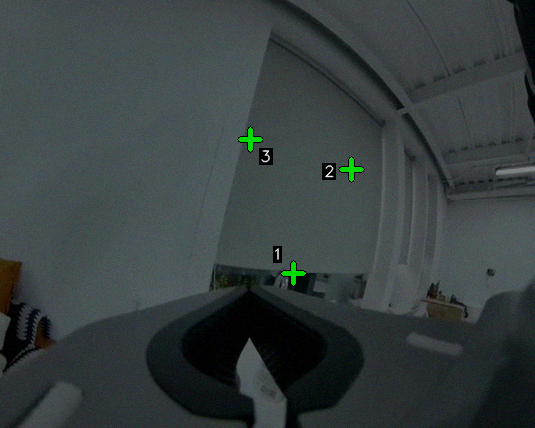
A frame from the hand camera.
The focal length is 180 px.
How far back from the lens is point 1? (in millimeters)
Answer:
The depth is 1229 mm.
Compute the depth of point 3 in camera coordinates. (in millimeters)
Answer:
That's 907 mm.
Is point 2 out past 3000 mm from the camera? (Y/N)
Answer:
N
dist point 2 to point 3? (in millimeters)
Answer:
Around 923 mm, point to point.
